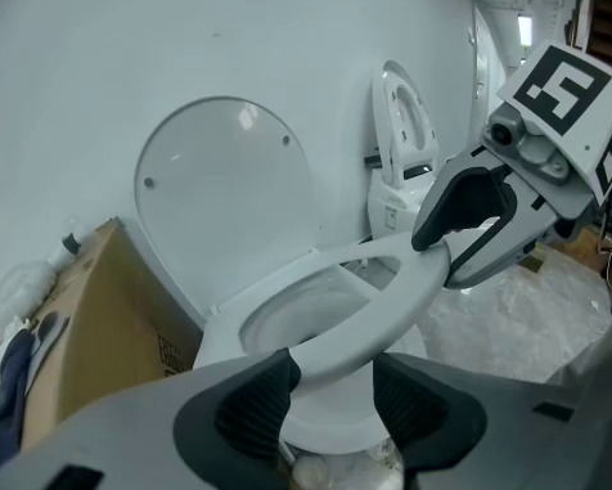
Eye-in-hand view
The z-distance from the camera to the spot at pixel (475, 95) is 156 cm.
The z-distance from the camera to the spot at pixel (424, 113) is 75 cm.
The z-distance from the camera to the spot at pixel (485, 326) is 62 cm.
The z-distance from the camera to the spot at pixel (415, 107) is 73 cm.
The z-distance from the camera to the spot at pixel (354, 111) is 73 cm.
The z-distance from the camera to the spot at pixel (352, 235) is 102 cm.
